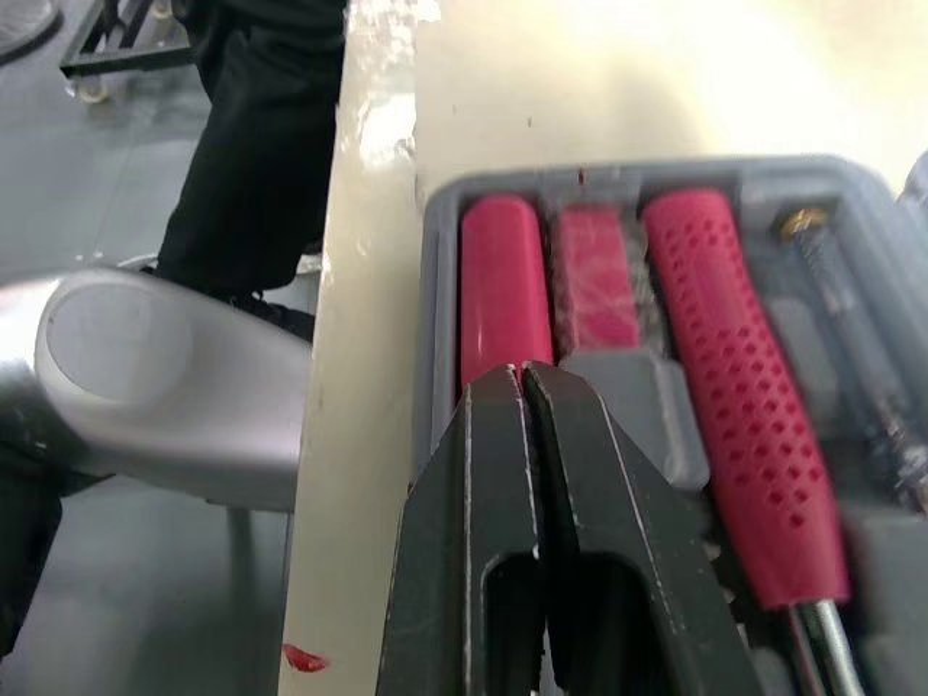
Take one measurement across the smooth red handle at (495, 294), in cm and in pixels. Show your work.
Real size ≈ 2.1 cm
Endpoints: (460, 294), (547, 294)
Size in the image = 547 - 460 = 87 px
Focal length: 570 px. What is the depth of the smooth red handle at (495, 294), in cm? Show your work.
Depth = focal length * real size / size in the image = 570 * 2.1 / 87 = 13.8 cm
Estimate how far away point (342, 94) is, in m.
0.219
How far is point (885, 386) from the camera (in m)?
0.116
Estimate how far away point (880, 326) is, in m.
0.122
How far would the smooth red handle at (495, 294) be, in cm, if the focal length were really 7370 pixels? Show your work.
Depth = focal length * real size / size in the image = 7370 * 2.1 / 87 = 177.9 cm
